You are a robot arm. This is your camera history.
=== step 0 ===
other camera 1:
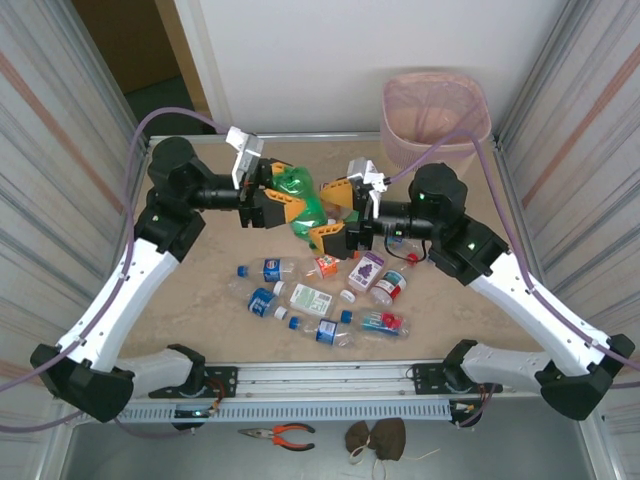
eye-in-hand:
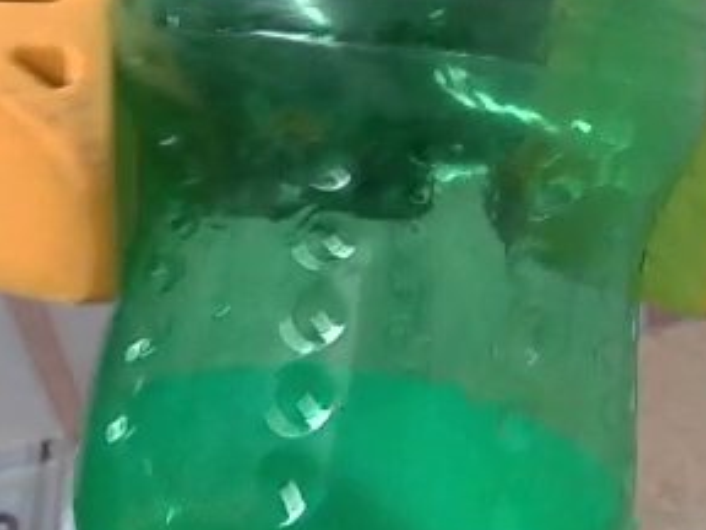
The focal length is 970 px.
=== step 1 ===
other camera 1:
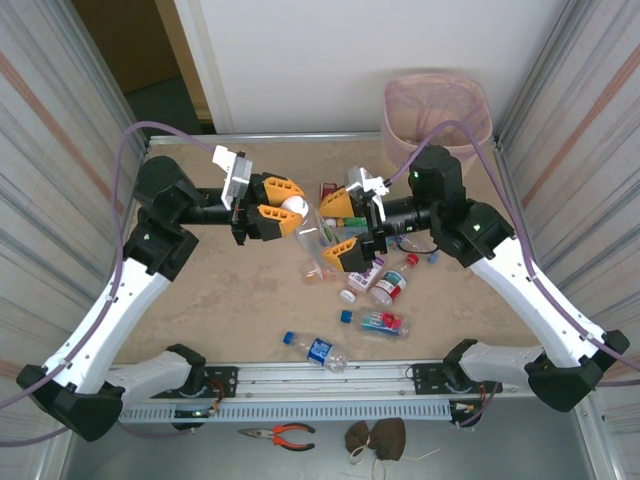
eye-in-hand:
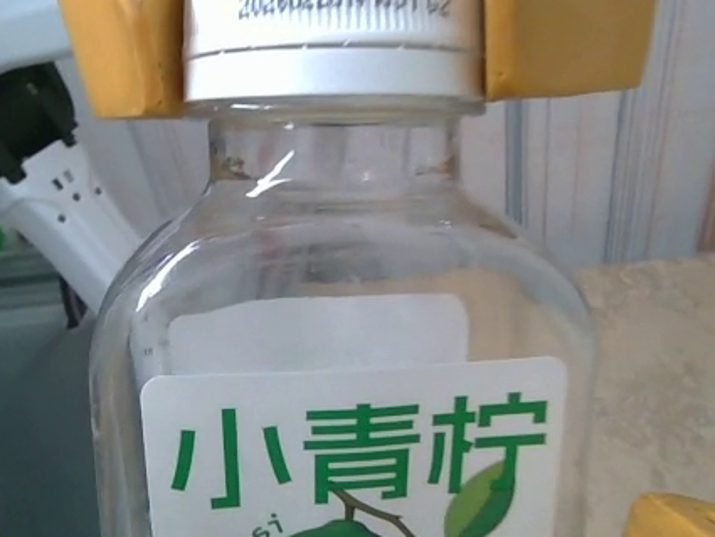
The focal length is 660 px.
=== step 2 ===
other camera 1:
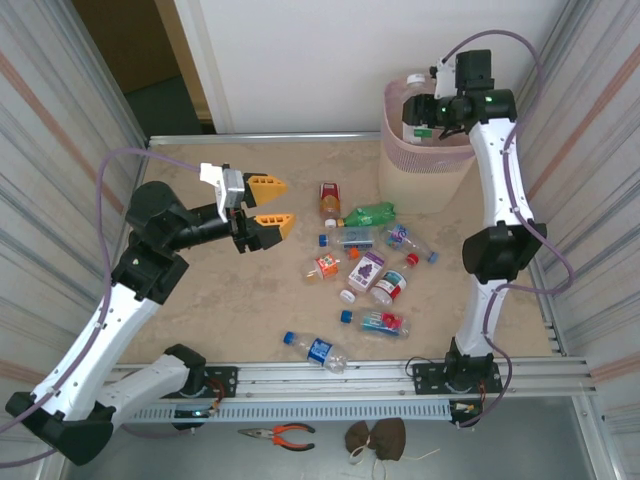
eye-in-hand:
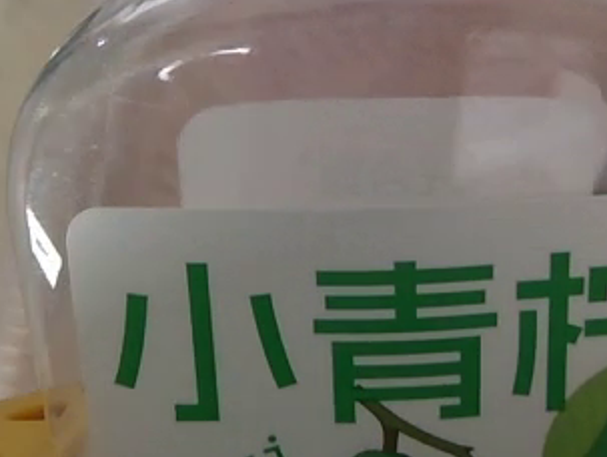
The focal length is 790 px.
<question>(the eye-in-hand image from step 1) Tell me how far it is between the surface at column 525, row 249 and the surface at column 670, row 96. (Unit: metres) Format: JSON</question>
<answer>{"result_m": 0.713}</answer>
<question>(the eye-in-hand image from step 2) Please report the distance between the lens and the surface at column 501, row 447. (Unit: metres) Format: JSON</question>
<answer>{"result_m": 0.062}</answer>
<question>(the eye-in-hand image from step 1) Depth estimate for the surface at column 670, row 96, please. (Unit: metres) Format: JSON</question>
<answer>{"result_m": 0.709}</answer>
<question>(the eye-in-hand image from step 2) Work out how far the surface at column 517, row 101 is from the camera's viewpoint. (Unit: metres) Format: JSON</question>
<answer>{"result_m": 0.058}</answer>
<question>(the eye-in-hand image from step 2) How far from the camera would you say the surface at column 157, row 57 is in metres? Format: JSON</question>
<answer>{"result_m": 0.063}</answer>
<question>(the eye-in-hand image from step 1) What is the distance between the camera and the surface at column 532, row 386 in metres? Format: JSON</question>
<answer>{"result_m": 0.084}</answer>
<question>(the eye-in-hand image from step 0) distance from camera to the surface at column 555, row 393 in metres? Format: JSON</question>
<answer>{"result_m": 0.083}</answer>
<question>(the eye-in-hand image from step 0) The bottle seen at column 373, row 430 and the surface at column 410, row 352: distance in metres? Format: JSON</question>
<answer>{"result_m": 0.007}</answer>
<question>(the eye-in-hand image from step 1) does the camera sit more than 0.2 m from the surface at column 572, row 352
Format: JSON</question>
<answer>{"result": false}</answer>
